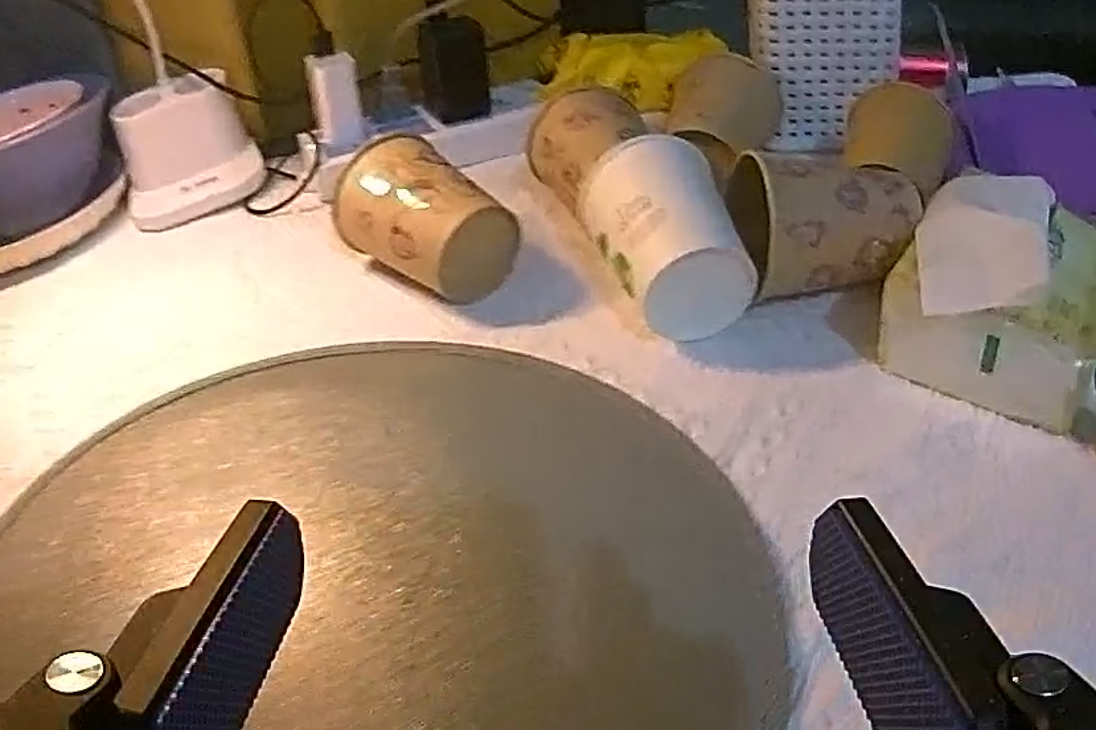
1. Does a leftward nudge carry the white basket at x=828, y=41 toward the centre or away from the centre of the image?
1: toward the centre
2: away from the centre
1: toward the centre
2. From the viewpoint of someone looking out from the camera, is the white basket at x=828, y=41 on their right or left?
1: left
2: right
2: right
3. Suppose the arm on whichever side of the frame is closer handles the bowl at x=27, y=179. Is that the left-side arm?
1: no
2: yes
2: yes
